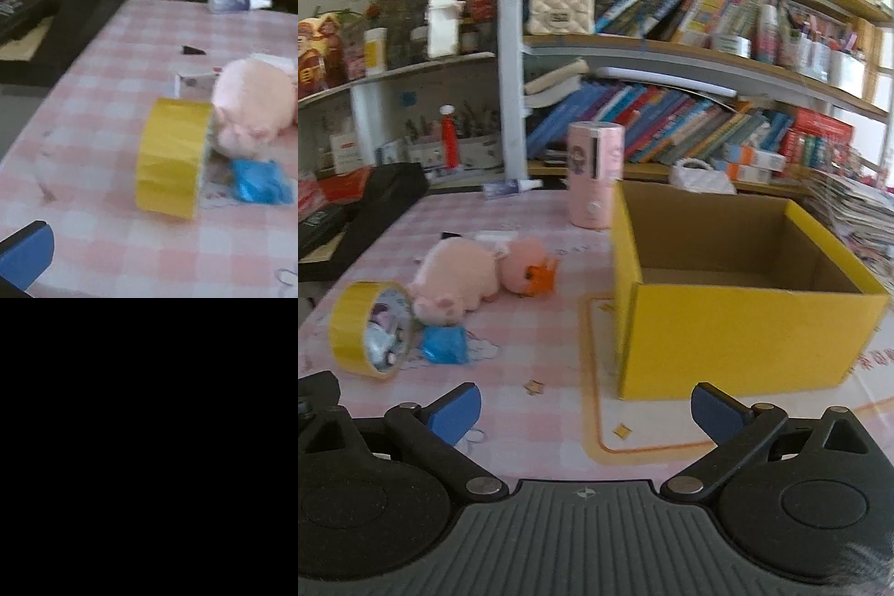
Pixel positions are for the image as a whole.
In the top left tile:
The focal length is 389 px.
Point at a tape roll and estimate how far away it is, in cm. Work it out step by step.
Position in the image: (174, 166)
Opposite edges: (160, 213), (187, 101)
Size in pixels = √((187 − 160)² + (213 − 101)²) = 115 px
Physical size ≈ 8.2 cm
Distance from the camera = focal length × physical size ÷ size in pixels = 389 × 8.2 ÷ 115 = 27.7 cm
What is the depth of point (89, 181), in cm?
32.7
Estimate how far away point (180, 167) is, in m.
0.254
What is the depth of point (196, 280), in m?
0.256
